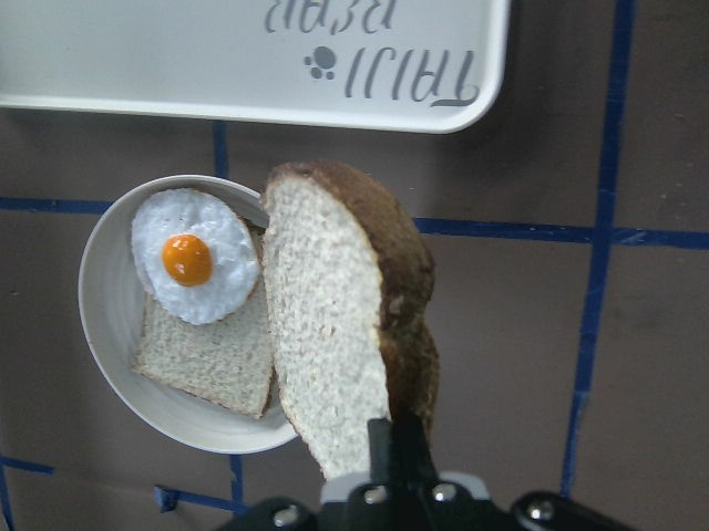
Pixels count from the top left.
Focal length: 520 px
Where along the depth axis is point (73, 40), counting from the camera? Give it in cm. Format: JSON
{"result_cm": 35.2}
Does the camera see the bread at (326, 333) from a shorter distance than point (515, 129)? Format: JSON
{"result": true}
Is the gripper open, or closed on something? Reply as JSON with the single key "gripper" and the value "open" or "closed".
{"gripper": "closed"}
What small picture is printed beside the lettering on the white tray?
A grey paw print is printed beside the lettering.
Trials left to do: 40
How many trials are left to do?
40 trials
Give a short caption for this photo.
Gripper holding bread beside an egg on toast
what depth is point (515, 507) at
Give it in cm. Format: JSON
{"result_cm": 10.7}
